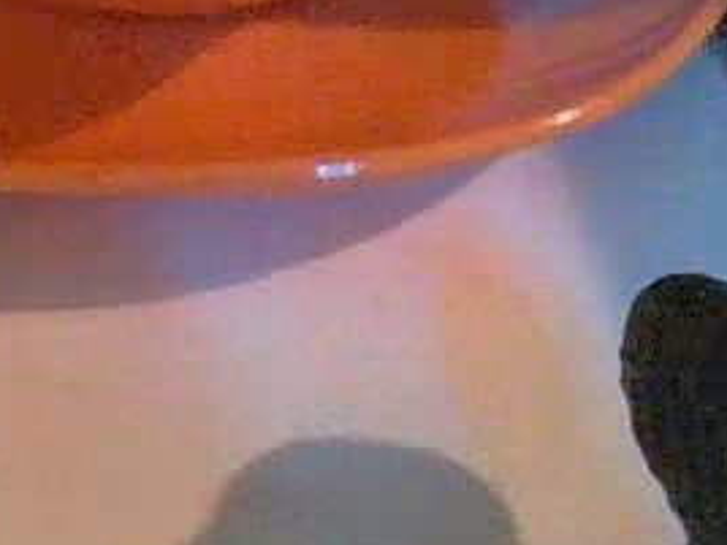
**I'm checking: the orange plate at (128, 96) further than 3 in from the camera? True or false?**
True

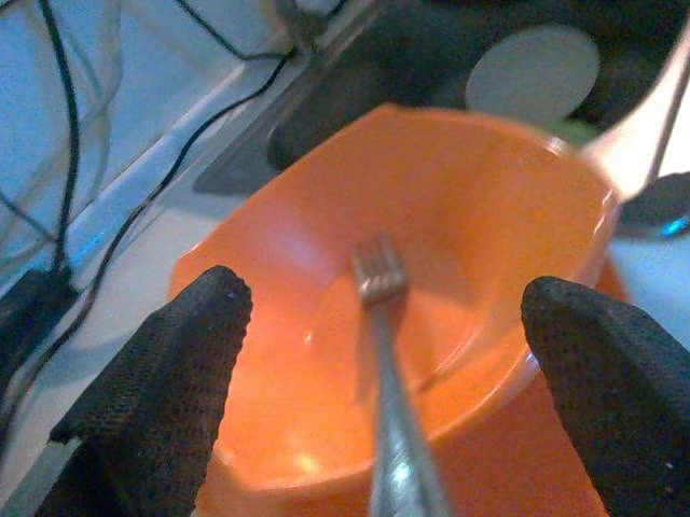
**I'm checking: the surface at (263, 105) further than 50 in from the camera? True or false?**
False

